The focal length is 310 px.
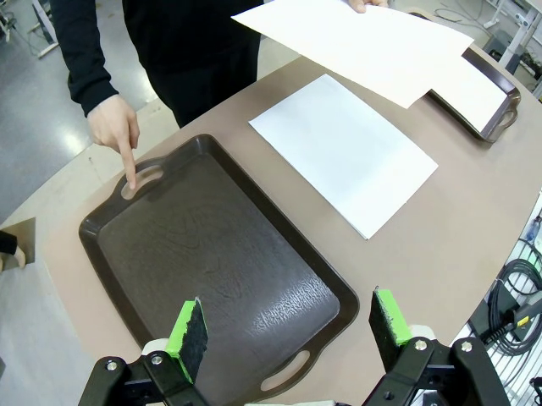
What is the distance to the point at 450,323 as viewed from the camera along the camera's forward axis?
402mm

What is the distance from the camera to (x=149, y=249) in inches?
18.05

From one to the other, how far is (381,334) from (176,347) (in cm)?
8.2

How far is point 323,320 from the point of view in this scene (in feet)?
1.356

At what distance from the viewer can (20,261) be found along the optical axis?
1303mm

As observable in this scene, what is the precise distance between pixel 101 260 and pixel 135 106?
62.95 inches

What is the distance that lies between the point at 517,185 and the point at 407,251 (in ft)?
1.075

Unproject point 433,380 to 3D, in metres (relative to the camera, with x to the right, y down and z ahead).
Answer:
(0.058, 0.062, 0.084)

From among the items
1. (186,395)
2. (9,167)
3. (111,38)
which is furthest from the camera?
(111,38)

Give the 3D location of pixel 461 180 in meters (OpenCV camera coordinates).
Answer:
(0.367, -0.045, 0.500)

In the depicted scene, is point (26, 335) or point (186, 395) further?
point (26, 335)

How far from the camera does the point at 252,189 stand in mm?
479

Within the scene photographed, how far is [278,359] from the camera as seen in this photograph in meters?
0.393

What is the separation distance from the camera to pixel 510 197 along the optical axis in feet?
1.589

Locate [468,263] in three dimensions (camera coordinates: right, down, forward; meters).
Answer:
(0.343, 0.101, 0.439)

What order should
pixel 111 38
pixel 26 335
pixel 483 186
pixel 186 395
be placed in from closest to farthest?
pixel 186 395 → pixel 483 186 → pixel 26 335 → pixel 111 38

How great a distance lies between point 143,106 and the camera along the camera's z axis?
175.5cm

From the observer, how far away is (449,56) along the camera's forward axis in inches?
11.79

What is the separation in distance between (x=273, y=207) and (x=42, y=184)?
5.882ft

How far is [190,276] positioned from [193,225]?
0.081 meters

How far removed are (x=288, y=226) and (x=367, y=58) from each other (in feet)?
0.846

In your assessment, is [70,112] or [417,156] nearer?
[417,156]
